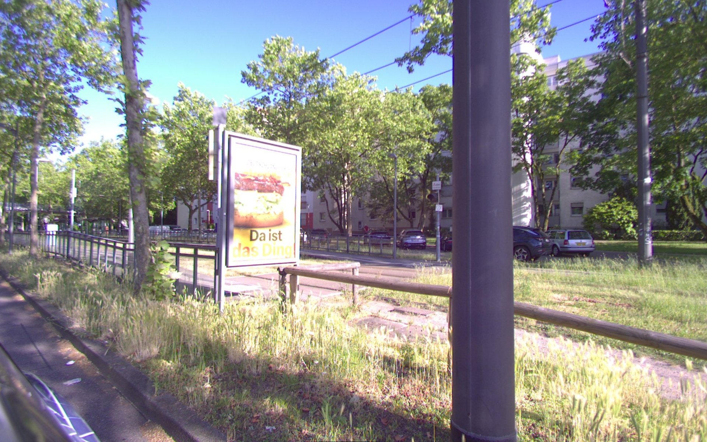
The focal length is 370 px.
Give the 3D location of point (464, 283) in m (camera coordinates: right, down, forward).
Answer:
(2.69, 1.42, 8.52)

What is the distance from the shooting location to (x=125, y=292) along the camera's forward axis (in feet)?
23.2

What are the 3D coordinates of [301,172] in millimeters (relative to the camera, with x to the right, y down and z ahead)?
(-814, -803, 6386)

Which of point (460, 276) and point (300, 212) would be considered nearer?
point (300, 212)

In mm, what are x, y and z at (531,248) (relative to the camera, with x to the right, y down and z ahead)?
(8135, 1222, 16242)

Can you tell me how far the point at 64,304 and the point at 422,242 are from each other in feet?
71.7

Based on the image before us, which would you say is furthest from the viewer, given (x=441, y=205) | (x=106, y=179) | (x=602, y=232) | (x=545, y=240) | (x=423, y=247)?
(x=106, y=179)

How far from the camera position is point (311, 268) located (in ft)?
16.9

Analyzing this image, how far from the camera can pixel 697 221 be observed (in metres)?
24.7

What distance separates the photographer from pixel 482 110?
6.30 ft

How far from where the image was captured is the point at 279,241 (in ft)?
19.7

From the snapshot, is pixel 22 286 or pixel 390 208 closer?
pixel 22 286

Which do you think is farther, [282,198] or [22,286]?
[22,286]

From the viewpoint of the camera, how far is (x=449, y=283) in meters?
8.62

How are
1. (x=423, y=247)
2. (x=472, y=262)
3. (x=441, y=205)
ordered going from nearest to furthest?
(x=472, y=262)
(x=423, y=247)
(x=441, y=205)

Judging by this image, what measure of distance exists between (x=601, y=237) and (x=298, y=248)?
35.1 metres

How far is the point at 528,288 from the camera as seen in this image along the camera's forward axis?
7649 mm

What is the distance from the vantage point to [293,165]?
6.20m

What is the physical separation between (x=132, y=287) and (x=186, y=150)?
23.8m

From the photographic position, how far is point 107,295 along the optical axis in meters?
7.26

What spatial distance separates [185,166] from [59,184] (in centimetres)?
3098

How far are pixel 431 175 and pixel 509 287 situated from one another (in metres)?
34.2

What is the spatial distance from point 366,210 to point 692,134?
37698 millimetres
